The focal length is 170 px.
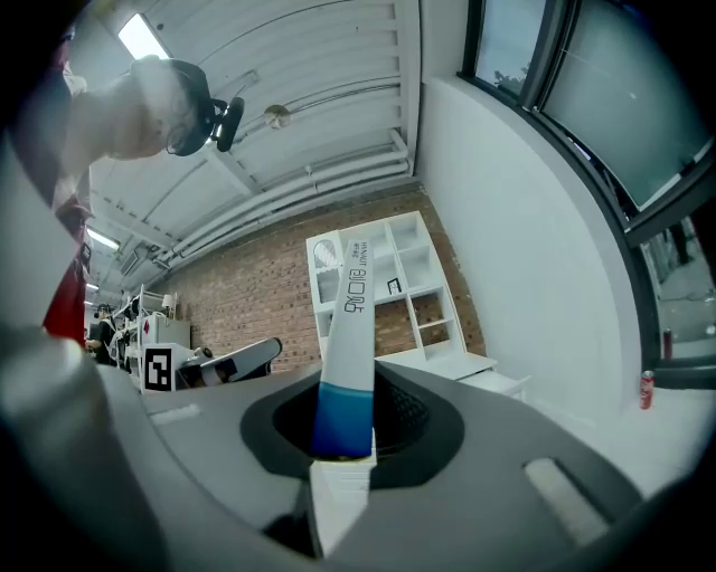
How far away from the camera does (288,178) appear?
1.79 metres

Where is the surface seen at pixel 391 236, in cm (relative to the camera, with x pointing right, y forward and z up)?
(27.1, 133.5, 36.1)

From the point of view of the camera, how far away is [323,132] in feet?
4.58

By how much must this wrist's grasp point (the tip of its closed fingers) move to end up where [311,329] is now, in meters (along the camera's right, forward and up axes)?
(-0.434, 1.447, -0.412)

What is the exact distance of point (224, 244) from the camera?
6.905 feet

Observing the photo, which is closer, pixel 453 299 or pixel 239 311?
pixel 453 299

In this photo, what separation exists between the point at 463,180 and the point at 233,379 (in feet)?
5.13

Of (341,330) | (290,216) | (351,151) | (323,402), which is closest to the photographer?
(323,402)

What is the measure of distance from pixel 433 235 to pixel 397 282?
0.68 metres

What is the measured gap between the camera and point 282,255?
1.84 meters

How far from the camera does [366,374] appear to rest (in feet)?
0.26

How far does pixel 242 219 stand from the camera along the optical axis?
1.75m

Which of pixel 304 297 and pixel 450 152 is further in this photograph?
pixel 304 297

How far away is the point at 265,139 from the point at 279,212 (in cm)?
83.1

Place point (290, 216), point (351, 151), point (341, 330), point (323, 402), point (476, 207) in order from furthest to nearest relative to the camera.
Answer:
point (290, 216) → point (351, 151) → point (476, 207) → point (341, 330) → point (323, 402)

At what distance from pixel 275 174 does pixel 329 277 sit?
5.028ft

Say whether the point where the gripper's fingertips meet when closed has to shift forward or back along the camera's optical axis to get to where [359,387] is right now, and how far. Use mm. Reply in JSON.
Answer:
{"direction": "back", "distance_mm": 33}

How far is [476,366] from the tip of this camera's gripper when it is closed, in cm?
92.0

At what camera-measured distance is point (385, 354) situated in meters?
1.38

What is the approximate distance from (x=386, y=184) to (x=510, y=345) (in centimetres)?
200.3

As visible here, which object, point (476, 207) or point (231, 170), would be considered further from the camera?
point (231, 170)

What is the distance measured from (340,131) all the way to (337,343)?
6.839ft

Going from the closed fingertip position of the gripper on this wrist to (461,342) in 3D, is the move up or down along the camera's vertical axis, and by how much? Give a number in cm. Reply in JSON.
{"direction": "down", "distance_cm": 37.8}

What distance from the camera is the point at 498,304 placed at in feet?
3.34

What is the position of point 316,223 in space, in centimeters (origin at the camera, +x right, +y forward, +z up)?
(-48.3, 188.0, 65.8)

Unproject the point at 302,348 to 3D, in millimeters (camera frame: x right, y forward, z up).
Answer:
(-528, 1517, -649)

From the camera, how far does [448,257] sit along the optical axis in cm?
152.1
